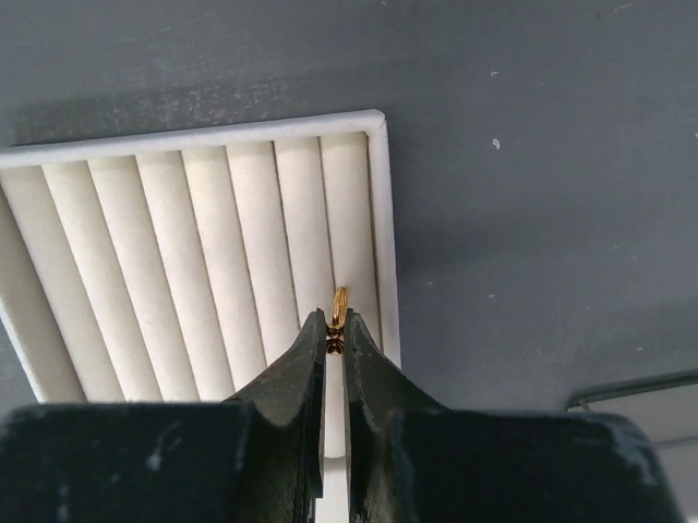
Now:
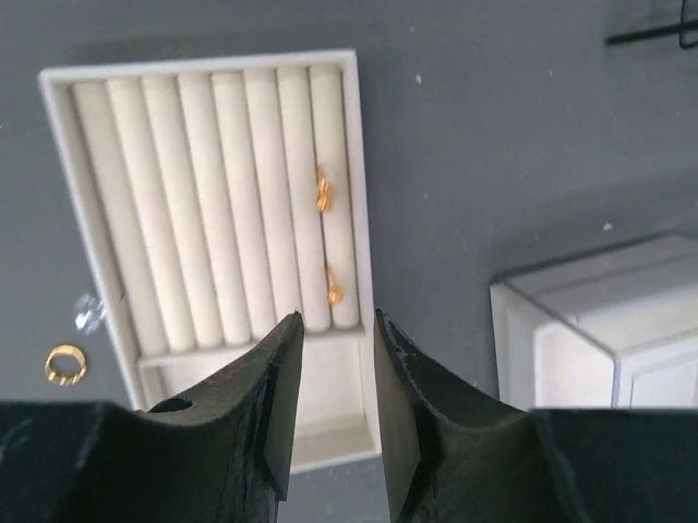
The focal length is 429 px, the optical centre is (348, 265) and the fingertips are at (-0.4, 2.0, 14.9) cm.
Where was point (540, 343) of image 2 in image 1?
out of view
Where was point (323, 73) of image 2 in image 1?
[339, 144]
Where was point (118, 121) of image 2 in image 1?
[63, 212]
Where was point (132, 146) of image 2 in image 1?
[82, 241]
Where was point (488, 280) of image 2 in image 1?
[565, 400]
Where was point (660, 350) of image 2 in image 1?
out of view
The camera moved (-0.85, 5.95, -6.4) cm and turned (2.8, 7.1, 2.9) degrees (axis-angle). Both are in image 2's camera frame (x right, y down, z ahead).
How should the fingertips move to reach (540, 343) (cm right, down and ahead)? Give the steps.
Same point in image 1: out of view, so can't triangulate
Depth ≈ 21.4 cm
Right of the camera = (x − centre x) × depth ÷ focal length = (540 − 348) × 21.4 ÷ 429 = 9.6 cm
Down from the camera = (y − centre y) × depth ÷ focal length = (343 − 265) × 21.4 ÷ 429 = 3.9 cm
From the fingertips = (right, down, depth) − fingertips = (9.6, 3.9, 21.4) − (-0.4, 2.0, 14.9) = (10.0, 1.9, 6.5) cm
Between the fingers? no
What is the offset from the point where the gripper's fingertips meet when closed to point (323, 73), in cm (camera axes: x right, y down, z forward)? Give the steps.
Same point in image 1: (339, 144)
Lens distortion: small
Without the rotation = (339, 144) rotated by (-2.8, -7.1, -2.9) degrees = (280, 167)
Disparity in y = 167 − 73 = 94 px
Pixels from centre = 167 − 265 = -98 px
Depth = (focal length × move down − pixels from centre × move ahead) ÷ disparity = (429 × 5.95 − (-98) × (-6.4)) ÷ 94 = (2552.55 − 627.2) ÷ 94 = 1925.35 ÷ 94 = 20.5 cm
Right of the camera = (x − centre x) × depth ÷ focal length = (323 − 348) × 20.5 ÷ 429 = -1.2 cm
Down from the camera = (y − centre y) × depth ÷ focal length = (73 − 265) × 20.5 ÷ 429 = -9.2 cm
From the fingertips = (right, down, depth) − fingertips = (-1.2, -9.2, 20.5) − (-0.4, 2.0, 14.9) = (-0.8, -11.2, 5.6) cm
Between the fingers? no
